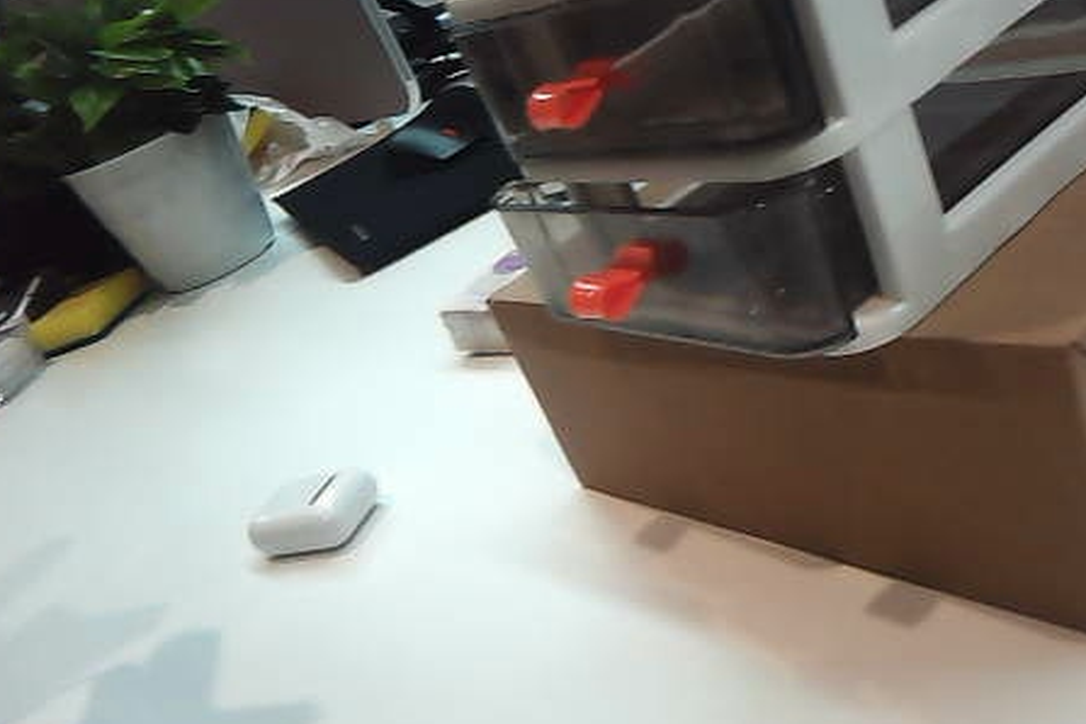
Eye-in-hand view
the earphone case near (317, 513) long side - 5.8cm.
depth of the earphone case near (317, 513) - 49.1cm.
